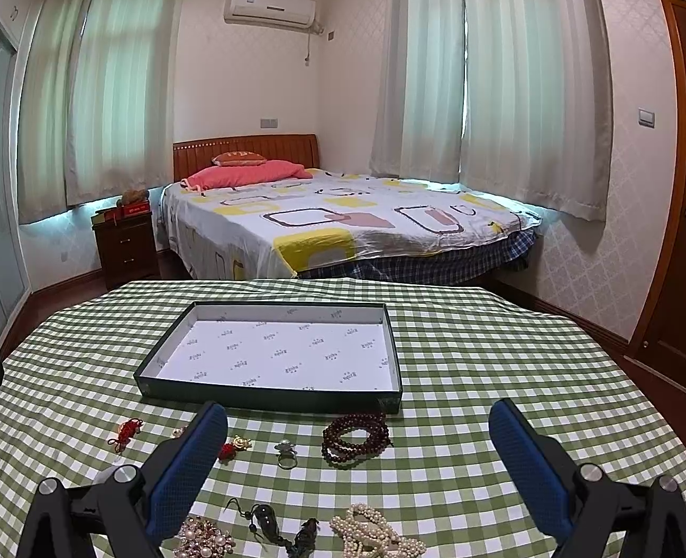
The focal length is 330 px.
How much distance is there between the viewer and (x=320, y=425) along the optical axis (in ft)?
1.04

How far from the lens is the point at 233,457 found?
0.27 meters

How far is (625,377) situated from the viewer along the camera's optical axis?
0.36m

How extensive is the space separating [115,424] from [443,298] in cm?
62.1

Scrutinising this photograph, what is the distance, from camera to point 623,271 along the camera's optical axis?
3.756ft

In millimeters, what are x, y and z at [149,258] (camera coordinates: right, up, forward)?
(-1393, 181, 2040)

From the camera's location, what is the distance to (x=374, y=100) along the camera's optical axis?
7.433 ft

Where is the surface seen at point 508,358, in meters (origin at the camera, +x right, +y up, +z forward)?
(0.245, -0.114, 0.426)

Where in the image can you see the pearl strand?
(374, 537)

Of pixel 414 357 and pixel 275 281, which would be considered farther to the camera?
pixel 275 281

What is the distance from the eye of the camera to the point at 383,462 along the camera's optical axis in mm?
273

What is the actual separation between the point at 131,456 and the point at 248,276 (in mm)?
639

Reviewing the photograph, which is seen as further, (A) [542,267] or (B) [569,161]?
(A) [542,267]

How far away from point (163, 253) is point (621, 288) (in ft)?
10.01

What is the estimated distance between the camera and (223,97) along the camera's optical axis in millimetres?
2333

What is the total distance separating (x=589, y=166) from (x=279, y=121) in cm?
251.8

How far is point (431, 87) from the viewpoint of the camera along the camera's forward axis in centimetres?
174.9

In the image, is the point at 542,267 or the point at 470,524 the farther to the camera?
the point at 542,267
